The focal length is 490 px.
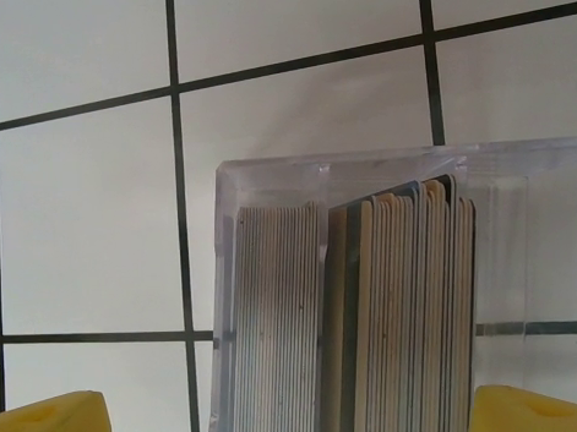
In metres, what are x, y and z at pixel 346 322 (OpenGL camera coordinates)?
(0.013, -0.024, -0.109)

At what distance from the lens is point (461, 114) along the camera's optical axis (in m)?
0.165

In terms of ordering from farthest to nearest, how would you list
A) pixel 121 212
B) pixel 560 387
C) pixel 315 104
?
pixel 121 212, pixel 315 104, pixel 560 387

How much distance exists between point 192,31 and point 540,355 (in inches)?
6.86

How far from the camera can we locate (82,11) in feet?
0.707

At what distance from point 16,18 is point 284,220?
19.1 centimetres

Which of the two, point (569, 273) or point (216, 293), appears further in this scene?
point (216, 293)

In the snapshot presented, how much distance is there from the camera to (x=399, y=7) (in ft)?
0.569

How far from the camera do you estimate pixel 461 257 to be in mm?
99

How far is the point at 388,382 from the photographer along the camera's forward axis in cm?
10.3

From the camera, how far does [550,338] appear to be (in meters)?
0.152

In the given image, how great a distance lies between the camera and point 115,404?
19.7cm

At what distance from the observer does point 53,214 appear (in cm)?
21.3

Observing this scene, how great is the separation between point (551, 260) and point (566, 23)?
0.075m

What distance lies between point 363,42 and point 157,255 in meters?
0.114

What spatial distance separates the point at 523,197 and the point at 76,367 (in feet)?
0.617

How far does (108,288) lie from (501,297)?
0.152 metres

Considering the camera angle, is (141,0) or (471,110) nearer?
(471,110)

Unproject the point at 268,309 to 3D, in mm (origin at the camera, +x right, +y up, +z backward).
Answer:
(-5, -23, -118)

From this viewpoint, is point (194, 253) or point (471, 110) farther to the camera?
point (194, 253)

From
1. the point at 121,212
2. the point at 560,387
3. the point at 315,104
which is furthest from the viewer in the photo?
the point at 121,212

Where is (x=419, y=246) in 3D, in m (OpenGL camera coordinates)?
(0.027, -0.006, -0.101)

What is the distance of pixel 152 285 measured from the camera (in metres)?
0.196
